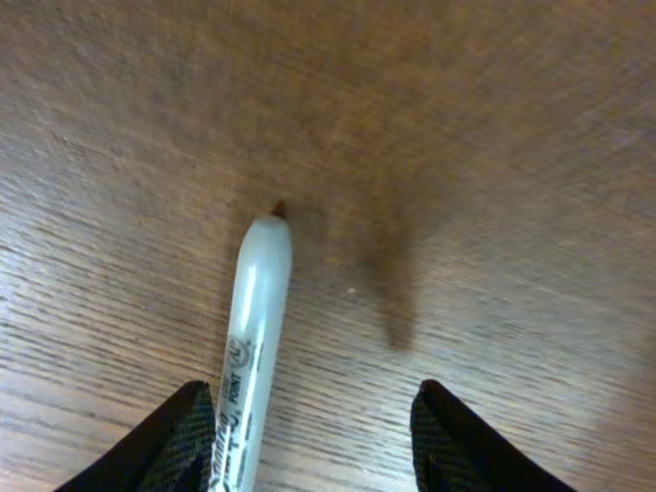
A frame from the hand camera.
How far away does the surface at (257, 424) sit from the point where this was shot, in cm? 9.3 centimetres.
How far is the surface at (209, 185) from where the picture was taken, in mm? 89 millimetres.
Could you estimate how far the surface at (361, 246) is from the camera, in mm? 94 millimetres.
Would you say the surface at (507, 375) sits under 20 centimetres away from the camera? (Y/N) Y.
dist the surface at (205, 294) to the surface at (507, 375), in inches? 2.9 inches.
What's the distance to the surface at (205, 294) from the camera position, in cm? 9.8 centimetres.
